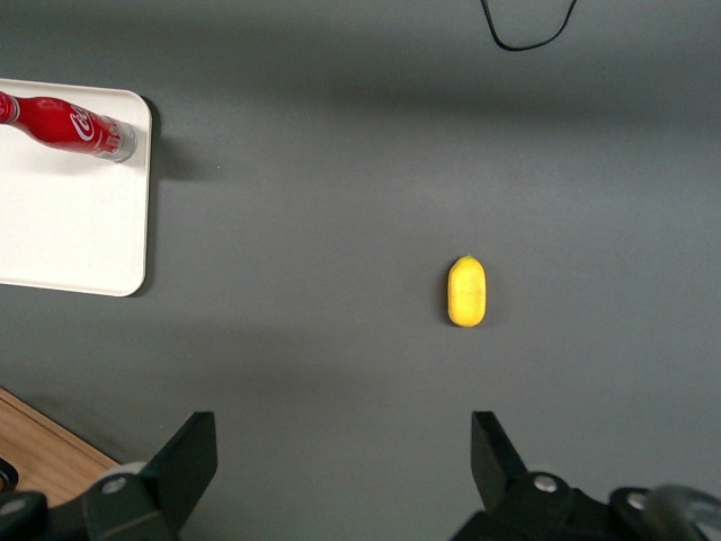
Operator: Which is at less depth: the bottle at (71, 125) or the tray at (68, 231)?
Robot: The bottle
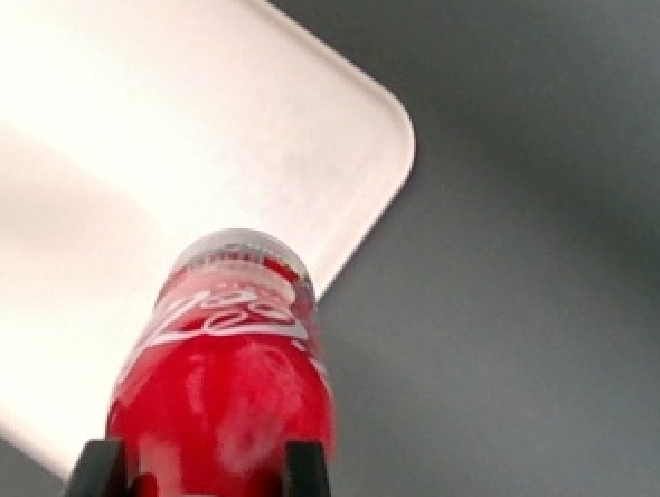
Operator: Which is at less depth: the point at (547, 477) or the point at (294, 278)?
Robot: The point at (294, 278)
